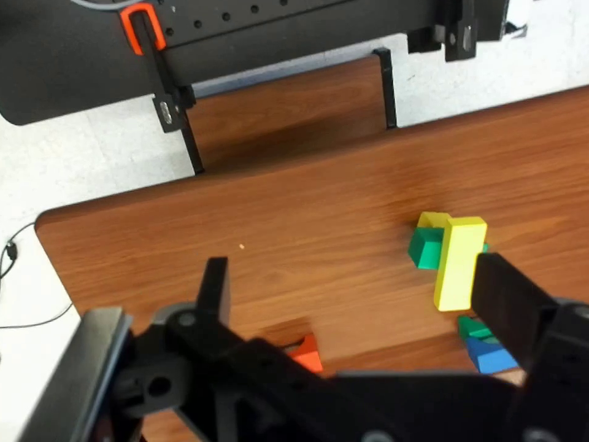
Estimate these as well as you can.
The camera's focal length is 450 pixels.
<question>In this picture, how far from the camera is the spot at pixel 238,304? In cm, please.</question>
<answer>Somewhere near 49.1 centimetres.</answer>
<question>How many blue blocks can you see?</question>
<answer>One blue block</answer>
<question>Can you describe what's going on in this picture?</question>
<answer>A black gripper is held over a brown wood-grain surface with a few colorful blocks scattered on it. A dark metal or plastic structure with brackets runs along the top, and a pale floor shows around the edges.</answer>
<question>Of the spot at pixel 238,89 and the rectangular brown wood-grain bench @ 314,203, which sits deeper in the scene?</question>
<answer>The spot at pixel 238,89, I'd say.</answer>
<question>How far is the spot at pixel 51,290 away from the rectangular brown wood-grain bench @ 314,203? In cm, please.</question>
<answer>approx 122.3 centimetres</answer>
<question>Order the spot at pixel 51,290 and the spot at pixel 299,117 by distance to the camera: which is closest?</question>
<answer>The spot at pixel 299,117, by the look of it.</answer>
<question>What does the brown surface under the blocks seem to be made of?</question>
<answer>Wood or wood-look laminate</answer>
